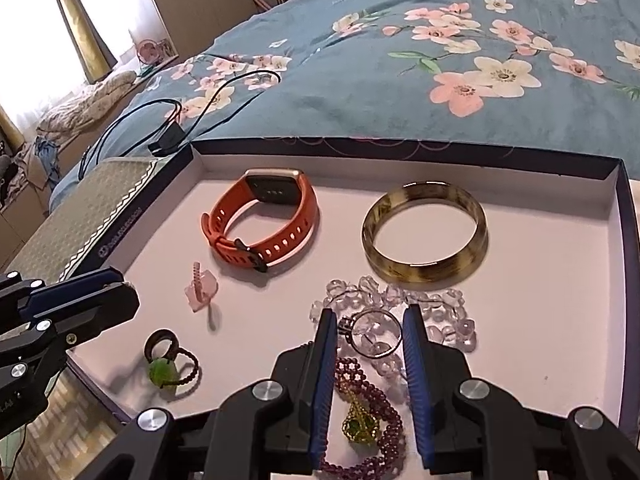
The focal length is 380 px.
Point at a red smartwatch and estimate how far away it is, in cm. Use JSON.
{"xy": [288, 188], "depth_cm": 21.6}
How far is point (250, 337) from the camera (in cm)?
17.1
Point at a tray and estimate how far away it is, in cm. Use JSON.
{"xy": [555, 294], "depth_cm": 14.9}
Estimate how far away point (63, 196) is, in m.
0.72
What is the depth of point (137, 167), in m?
0.34
